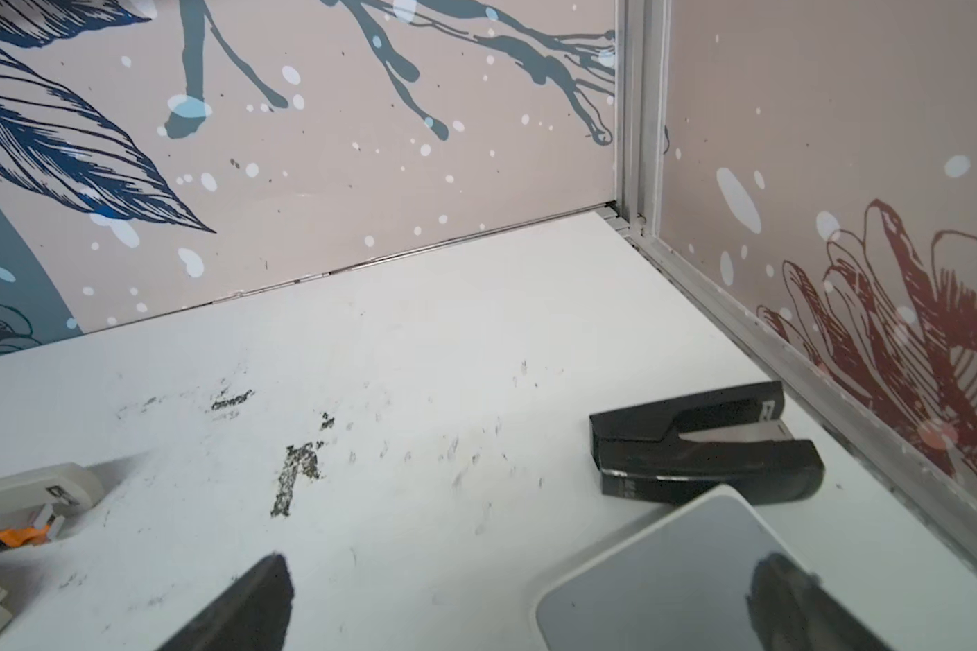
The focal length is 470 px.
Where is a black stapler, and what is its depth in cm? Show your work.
Position in the image: (662, 457)
Opposite edges: (596, 465), (794, 439)
Span in pixels = sqrt((794 - 596)^2 + (465 - 439)^2) = 200 px
True span: about 9.2 cm
Depth = focal length * true span / span in pixels = 470 * 9.2 / 200 = 21.6 cm
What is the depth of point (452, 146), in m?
0.472
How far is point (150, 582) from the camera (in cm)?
22.6
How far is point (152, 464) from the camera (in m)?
0.285
